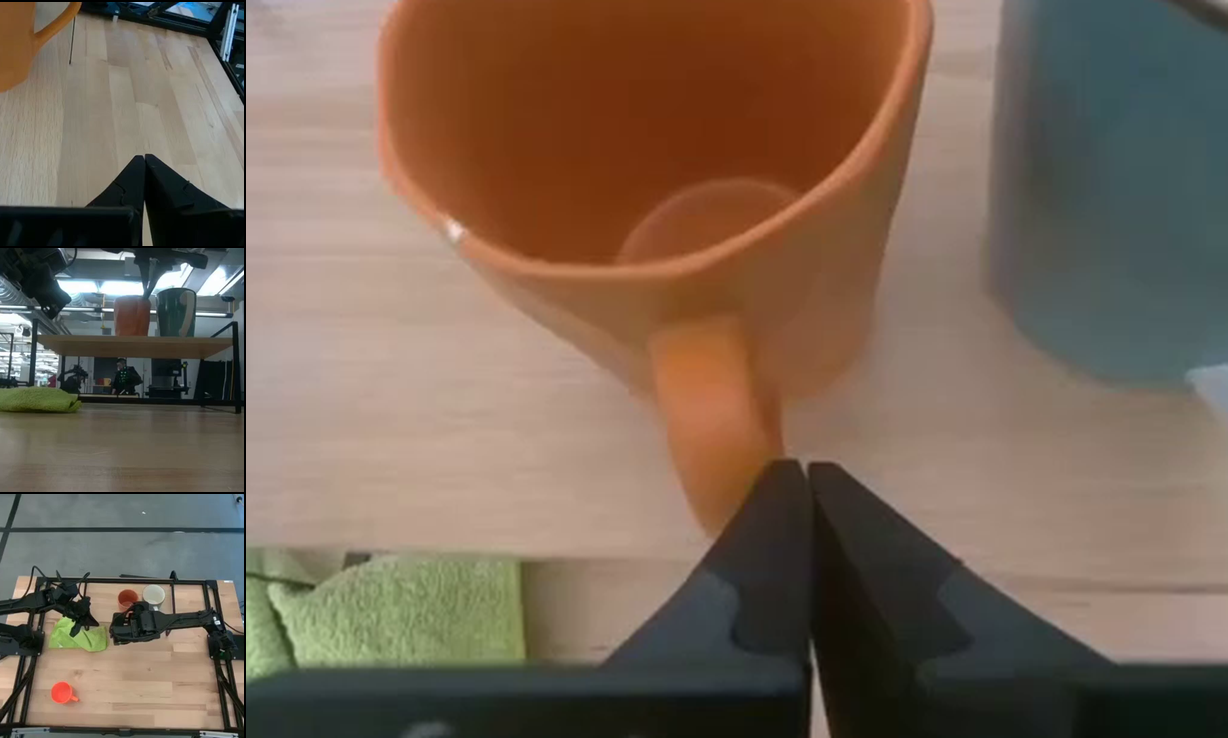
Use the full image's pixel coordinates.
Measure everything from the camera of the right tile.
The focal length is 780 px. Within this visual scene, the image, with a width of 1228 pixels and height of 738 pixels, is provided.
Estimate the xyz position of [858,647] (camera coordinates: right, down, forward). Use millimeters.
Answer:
(12, 26, 74)

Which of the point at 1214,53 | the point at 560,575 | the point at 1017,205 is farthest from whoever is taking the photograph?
the point at 560,575

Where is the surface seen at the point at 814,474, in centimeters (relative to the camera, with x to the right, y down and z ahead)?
(1.0, 1.3, 9.8)

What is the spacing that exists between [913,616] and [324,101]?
26.9 cm

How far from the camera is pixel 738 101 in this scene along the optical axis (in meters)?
0.183

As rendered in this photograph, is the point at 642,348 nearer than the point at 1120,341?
Yes

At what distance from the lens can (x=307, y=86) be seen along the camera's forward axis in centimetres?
26.2

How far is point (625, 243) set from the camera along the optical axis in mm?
209

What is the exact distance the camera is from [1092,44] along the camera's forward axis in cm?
10.1

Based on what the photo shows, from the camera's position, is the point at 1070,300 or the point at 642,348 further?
the point at 1070,300

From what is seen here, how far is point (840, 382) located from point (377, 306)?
0.136 metres

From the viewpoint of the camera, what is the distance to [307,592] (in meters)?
0.320

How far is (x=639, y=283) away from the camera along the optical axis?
109mm

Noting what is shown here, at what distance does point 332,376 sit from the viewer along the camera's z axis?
22.1 cm

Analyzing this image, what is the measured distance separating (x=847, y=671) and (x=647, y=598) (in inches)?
10.40

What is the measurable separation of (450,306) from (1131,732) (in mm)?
215

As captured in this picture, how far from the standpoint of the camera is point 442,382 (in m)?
0.214
